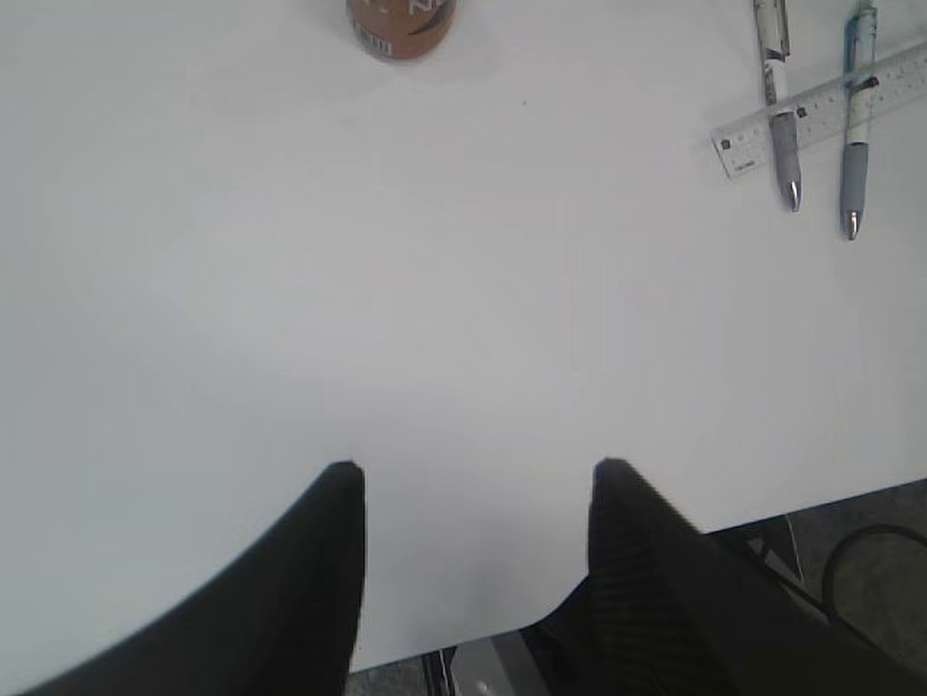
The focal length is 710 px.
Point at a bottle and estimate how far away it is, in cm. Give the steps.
Position in the image: (397, 29)
Opposite edges: (355, 29), (446, 29)
Apparent size = 446 - 355 = 91 px
Physical size ~ 4.7 cm
Depth = focal length * physical size / apparent size = 710 * 4.7 / 91 = 36.7 cm
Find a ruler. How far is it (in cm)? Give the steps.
Position in the image: (742, 141)
Opposite edges: (817, 87), (837, 134)
Apparent size = sqrt((837 - 817)**2 + (134 - 87)**2) = 51 px
Physical size ~ 3.0 cm
Depth = focal length * physical size / apparent size = 710 * 3.0 / 51 = 41.8 cm
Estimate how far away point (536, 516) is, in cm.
38.7
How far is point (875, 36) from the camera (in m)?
0.43
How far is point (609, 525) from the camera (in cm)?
10.5
